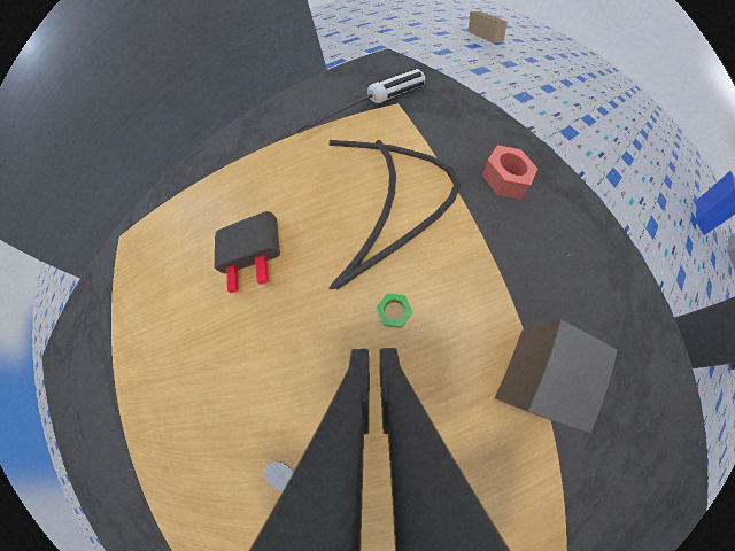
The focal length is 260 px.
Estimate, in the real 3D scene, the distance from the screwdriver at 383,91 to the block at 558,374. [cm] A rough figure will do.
22

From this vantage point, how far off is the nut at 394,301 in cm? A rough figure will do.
13

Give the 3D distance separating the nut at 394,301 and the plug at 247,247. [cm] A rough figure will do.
9

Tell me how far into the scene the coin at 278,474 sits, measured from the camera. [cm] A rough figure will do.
11

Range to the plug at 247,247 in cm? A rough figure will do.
14

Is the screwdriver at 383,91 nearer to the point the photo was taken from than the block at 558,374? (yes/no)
no

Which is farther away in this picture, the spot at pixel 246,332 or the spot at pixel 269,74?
spot at pixel 269,74

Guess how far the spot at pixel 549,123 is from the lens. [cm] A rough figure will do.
108

